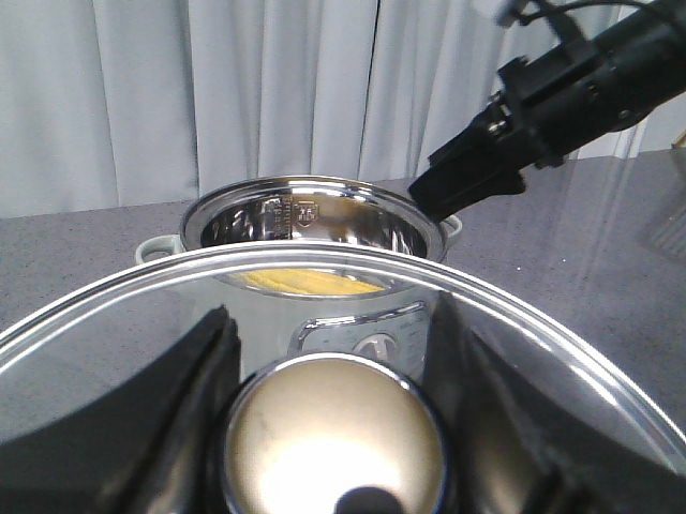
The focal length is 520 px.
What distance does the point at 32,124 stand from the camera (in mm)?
685

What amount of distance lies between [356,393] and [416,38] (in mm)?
849

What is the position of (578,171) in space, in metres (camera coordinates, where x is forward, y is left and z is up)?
(1.102, -0.488, 0.128)

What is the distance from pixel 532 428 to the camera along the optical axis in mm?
82

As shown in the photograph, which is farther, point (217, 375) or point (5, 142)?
point (5, 142)

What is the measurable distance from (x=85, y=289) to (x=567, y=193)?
3.137 feet

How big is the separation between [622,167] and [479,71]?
0.434 metres

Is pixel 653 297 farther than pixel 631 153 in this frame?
No

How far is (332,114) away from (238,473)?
80.7cm

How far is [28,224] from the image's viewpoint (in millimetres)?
711

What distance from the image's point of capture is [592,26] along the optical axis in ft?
3.363

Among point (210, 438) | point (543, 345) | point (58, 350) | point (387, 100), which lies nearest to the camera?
point (210, 438)

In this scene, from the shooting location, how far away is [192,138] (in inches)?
30.80

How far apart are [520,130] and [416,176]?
0.717 meters

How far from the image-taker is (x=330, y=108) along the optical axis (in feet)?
2.813

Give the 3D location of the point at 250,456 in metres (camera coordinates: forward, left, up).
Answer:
(0.093, 0.016, -0.039)

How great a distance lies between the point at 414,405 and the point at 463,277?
0.317 ft

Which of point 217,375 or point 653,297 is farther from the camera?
point 653,297

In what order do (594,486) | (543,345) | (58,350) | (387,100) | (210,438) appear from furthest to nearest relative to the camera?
(387,100)
(543,345)
(58,350)
(210,438)
(594,486)

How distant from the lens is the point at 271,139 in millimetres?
837

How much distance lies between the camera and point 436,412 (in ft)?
0.345

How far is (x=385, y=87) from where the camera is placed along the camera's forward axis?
2.900ft

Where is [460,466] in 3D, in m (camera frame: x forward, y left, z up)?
(0.098, -0.022, -0.043)
